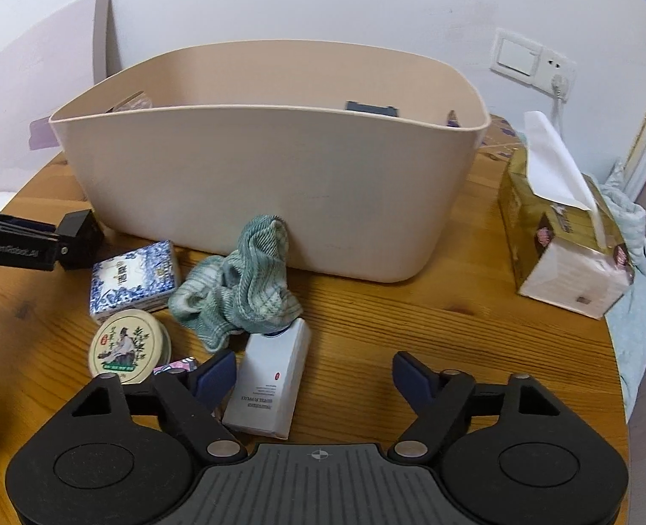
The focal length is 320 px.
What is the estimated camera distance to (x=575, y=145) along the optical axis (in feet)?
1.555

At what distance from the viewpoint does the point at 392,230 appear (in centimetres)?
16.1

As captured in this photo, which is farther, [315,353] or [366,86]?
[366,86]

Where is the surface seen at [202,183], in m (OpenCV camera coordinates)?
(-0.063, -0.042, 0.155)

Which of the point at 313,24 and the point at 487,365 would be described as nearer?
the point at 487,365

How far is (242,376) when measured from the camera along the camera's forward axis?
143 millimetres

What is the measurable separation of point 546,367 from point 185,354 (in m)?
0.237

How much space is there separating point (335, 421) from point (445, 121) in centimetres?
24.1

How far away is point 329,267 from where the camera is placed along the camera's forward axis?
0.198 metres

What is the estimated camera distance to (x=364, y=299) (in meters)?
0.203

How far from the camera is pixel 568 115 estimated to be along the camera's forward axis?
0.438m

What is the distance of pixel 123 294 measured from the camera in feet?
0.558

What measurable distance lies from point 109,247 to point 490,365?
0.987 ft

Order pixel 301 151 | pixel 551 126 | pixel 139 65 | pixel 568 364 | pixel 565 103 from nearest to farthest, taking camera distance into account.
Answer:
pixel 301 151
pixel 568 364
pixel 551 126
pixel 139 65
pixel 565 103

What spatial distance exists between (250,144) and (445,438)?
0.428 ft

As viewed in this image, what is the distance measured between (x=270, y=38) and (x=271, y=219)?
0.522m

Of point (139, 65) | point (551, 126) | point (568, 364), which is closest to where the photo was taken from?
point (568, 364)

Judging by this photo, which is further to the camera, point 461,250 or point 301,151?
point 461,250

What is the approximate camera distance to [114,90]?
0.707 ft

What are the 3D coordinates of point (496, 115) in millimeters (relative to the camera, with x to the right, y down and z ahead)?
(332, -288, 497)

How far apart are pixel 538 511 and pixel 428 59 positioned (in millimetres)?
315

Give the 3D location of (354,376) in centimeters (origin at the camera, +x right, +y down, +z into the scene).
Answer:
(1.8, 6.3, 16.7)

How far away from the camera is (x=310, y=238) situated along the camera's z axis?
0.578 ft
